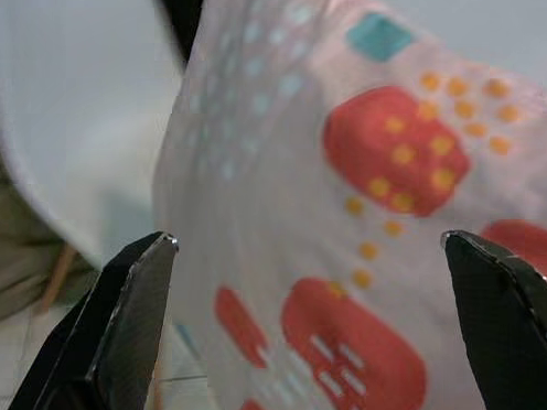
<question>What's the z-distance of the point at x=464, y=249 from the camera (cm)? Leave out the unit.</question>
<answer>10.2</answer>
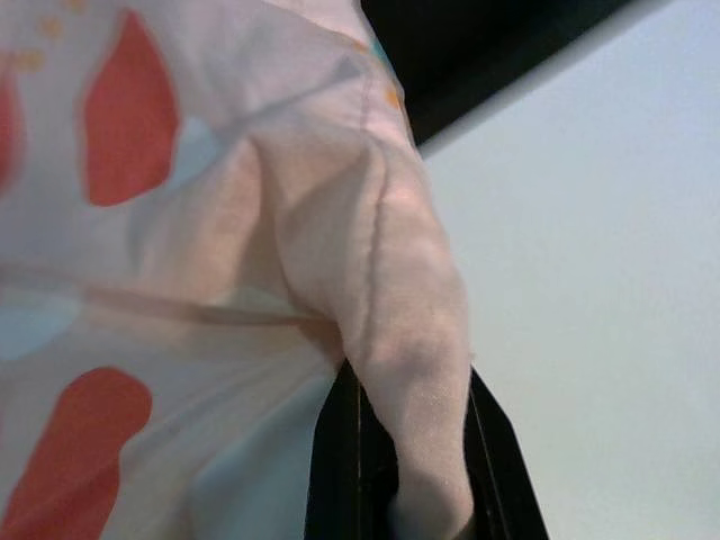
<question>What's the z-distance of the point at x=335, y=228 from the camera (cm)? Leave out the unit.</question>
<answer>8.0</answer>
